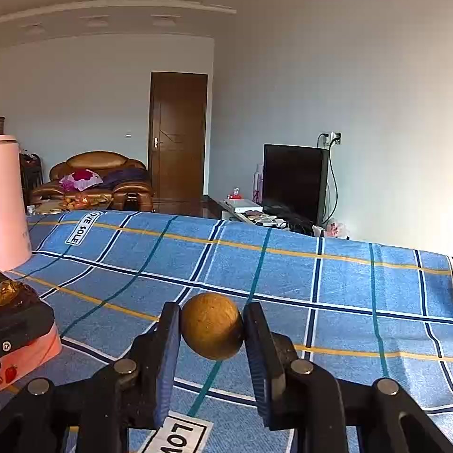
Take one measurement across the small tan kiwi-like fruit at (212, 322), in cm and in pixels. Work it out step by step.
Actual size: about 2.8 cm
Edges: (212, 292), (212, 360)
Size in pixels = 360 - 292 = 68 px
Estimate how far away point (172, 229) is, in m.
0.448
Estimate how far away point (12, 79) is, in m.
3.195
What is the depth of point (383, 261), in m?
0.350
